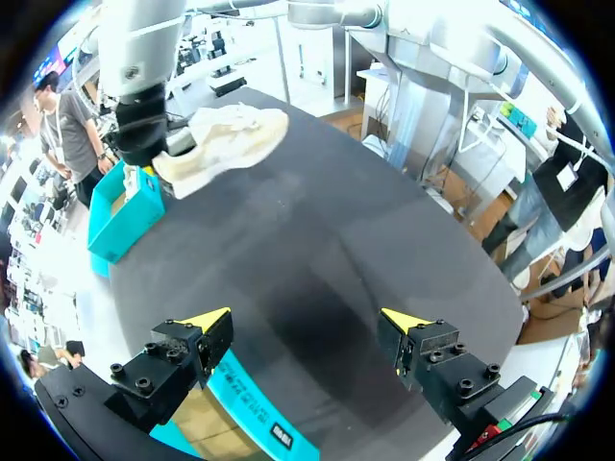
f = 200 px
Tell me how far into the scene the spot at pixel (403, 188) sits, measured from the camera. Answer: approximately 512 mm
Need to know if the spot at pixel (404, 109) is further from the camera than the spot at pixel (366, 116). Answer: no
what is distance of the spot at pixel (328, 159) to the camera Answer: approximately 577 mm
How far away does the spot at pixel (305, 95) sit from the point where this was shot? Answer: approximately 2117 mm
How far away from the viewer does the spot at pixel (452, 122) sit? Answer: approximately 549 mm
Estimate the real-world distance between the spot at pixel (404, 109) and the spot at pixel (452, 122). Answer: approximately 207 mm
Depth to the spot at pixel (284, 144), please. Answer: approximately 625 mm
